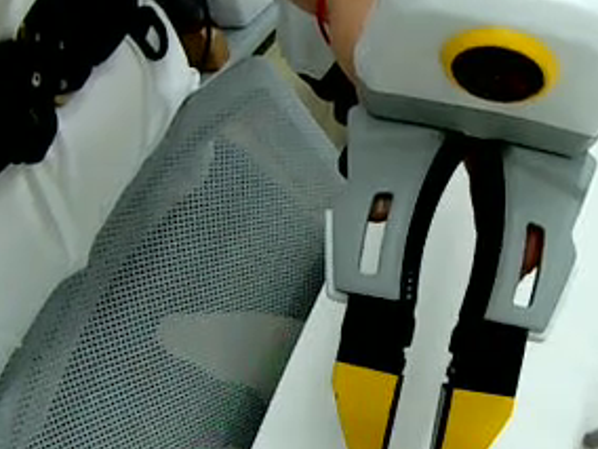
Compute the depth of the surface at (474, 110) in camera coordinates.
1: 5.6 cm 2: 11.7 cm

2

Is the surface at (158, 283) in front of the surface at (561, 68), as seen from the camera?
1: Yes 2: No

2

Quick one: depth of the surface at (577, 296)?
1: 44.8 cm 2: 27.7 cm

2

